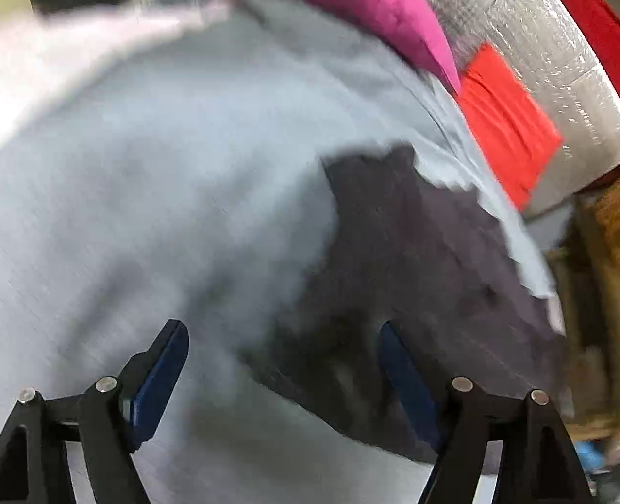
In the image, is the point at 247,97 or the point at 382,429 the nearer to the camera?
the point at 382,429

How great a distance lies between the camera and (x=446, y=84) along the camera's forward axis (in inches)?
15.63

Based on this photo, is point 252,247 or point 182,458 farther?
point 252,247

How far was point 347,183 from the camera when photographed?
0.253 meters

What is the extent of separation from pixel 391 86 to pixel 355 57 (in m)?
0.071

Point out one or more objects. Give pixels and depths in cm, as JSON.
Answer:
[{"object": "light grey sheet", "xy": [113, 213], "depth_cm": 14.5}]

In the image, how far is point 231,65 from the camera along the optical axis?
26.8 cm

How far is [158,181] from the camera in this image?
168 millimetres

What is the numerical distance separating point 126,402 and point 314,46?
461 mm

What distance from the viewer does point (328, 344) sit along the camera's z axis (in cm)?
17.4

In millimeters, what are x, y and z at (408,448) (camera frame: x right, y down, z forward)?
(72, 137, 169)

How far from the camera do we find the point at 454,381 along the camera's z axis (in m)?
0.076

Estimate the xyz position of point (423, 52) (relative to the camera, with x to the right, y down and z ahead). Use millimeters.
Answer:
(181, -298, 354)

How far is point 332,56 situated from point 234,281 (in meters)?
0.375

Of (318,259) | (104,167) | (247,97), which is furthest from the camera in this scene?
(247,97)

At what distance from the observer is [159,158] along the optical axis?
176 millimetres

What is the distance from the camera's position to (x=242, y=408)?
13.7cm

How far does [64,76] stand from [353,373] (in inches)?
12.98
